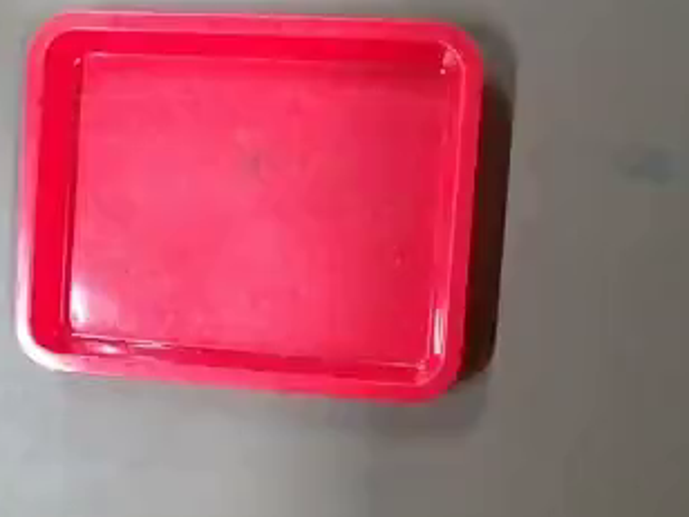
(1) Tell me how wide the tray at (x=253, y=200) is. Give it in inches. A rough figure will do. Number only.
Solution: 14
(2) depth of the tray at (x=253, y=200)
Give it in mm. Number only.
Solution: 646
